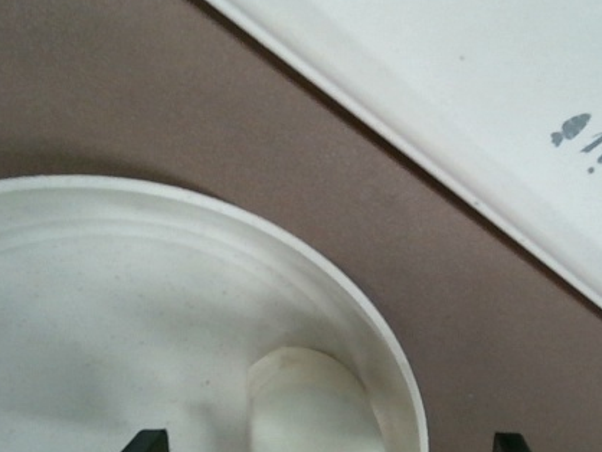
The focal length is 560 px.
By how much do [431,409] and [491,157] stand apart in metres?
0.092

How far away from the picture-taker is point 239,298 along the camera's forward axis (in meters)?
0.173

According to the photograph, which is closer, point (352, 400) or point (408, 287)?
point (352, 400)

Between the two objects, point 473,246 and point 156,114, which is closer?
point 156,114

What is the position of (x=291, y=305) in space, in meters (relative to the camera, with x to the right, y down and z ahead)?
(-0.003, 0.025, 0.176)

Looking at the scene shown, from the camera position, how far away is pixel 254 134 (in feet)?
0.551

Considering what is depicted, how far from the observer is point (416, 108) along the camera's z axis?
171 mm

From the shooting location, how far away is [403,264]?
0.183 metres

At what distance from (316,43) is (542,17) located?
73 mm

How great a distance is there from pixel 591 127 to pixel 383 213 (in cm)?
7.8

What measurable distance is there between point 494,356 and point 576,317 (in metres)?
0.036

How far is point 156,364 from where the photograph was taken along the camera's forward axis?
0.569 feet

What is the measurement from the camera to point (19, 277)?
16.1 cm

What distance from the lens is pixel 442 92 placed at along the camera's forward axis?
0.171 m

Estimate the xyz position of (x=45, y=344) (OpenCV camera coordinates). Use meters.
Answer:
(-0.073, 0.034, 0.167)

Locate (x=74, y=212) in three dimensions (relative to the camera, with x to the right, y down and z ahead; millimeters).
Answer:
(-60, -3, 158)

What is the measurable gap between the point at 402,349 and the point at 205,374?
0.216 feet

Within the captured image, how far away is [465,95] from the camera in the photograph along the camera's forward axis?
173 mm

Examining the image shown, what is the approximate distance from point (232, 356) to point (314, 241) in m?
0.044

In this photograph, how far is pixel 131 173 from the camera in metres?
0.165
